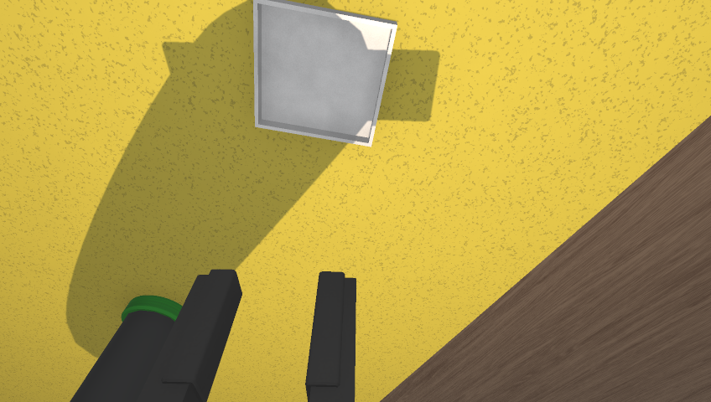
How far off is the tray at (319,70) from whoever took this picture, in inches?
10.8 inches
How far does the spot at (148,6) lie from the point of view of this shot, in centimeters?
25.7 centimeters
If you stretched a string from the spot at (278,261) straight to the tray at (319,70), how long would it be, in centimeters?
23.3 centimeters
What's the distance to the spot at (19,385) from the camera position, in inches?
25.9 inches
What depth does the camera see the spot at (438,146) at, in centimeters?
31.3 centimeters
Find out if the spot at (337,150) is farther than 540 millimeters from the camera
Nope
